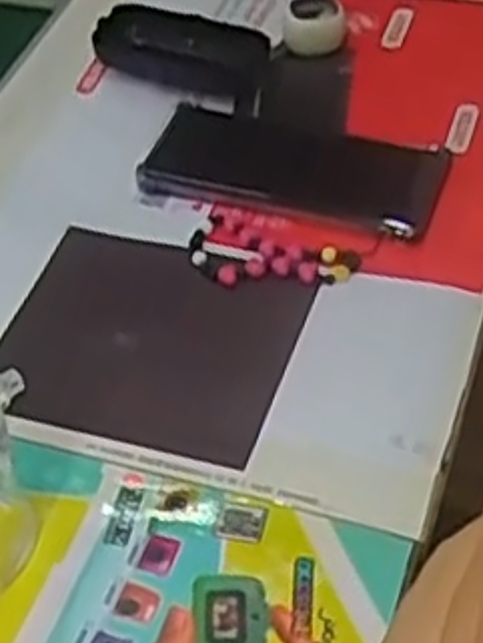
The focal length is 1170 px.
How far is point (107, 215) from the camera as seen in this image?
2.209 ft

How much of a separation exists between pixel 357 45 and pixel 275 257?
8.43 inches

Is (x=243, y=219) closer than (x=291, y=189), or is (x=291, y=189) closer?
(x=243, y=219)

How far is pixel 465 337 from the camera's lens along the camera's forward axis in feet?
1.97

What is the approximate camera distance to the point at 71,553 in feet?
1.66

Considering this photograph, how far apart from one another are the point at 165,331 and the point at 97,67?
234mm

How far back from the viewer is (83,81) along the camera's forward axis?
0.76 m

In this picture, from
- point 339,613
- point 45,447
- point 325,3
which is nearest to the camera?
point 339,613

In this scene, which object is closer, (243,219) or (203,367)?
(203,367)

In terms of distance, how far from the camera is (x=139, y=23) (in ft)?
2.53

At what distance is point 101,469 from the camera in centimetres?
53.7

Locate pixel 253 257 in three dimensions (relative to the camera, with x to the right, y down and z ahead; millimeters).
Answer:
(6, -34, 635)

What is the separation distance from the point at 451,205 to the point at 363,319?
0.527 ft

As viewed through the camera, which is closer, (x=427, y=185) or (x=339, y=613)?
(x=339, y=613)

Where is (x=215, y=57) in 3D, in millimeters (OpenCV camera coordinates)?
(-17, -165, 755)

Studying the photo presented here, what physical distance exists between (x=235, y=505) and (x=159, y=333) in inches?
4.61

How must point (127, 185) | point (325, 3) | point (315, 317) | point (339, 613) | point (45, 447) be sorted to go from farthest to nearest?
point (325, 3) → point (127, 185) → point (315, 317) → point (45, 447) → point (339, 613)

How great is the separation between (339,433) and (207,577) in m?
0.10

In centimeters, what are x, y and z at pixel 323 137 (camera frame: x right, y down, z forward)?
(4.9, -11.1, 73.2)

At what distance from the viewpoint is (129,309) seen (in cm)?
61.2

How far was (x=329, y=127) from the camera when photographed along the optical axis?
29.12 inches

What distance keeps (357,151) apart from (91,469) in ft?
0.91

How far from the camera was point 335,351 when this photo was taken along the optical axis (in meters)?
0.59
